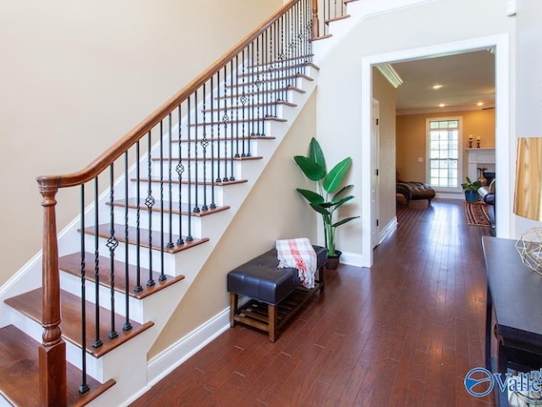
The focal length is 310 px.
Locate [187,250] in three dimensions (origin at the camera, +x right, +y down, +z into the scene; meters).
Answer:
(-0.57, 0.32, 2.11)

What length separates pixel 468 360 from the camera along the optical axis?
6.82 ft

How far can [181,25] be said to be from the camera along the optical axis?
3.48 m

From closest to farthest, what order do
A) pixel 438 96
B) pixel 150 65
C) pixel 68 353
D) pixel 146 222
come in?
pixel 68 353 < pixel 146 222 < pixel 150 65 < pixel 438 96

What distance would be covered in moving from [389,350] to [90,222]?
2675 mm

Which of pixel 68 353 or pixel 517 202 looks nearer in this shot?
pixel 517 202

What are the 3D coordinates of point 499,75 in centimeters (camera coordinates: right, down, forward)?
(217, -121, 297)

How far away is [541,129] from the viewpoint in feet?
6.94

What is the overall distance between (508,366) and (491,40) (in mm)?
3121

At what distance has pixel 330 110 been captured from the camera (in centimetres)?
397

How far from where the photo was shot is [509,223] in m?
3.00

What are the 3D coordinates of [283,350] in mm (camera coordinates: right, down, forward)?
(89, 1054, 2241)

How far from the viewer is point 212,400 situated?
1.78 metres

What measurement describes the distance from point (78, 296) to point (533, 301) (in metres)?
2.56

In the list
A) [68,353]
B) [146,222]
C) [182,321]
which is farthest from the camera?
[146,222]

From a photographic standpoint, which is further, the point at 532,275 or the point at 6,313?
the point at 6,313

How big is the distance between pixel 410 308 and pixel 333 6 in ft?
16.4

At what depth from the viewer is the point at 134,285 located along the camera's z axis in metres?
1.96

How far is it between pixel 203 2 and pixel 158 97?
1.44 metres

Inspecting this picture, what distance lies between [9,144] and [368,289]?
332cm

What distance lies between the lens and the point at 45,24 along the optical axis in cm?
236

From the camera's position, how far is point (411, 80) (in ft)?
20.7

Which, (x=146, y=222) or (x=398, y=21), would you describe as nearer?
(x=146, y=222)
